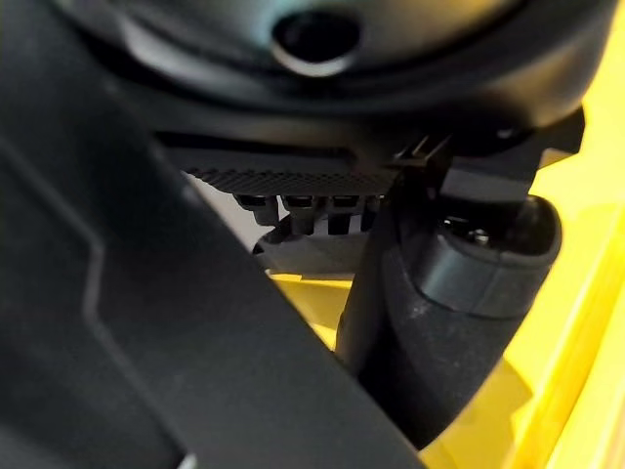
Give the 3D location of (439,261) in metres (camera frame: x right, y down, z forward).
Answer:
(0.024, 0.003, 0.063)

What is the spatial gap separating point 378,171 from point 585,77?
0.042m

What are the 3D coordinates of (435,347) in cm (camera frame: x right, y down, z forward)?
(2.6, 2.4, 7.0)

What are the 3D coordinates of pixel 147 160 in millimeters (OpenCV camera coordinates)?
(-29, -14, 48)

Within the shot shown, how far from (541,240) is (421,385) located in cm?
4.4

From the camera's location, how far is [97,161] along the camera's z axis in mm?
43

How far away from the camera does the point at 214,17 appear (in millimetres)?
41

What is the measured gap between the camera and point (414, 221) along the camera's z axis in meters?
0.068

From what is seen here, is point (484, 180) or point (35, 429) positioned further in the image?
point (484, 180)

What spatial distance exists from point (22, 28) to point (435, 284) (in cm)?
7.8

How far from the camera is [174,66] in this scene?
0.151ft

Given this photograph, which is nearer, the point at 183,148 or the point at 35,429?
the point at 35,429

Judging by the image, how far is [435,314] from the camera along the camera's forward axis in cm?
6.8

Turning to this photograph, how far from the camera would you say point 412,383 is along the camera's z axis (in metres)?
0.075

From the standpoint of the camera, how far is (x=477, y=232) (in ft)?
0.213

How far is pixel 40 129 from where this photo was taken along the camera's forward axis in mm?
39

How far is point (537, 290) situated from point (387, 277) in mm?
33

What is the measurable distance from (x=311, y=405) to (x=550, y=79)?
0.072 meters

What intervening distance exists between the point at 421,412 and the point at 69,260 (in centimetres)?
8.1

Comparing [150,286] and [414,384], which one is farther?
[414,384]

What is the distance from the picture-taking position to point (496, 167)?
6.1 cm
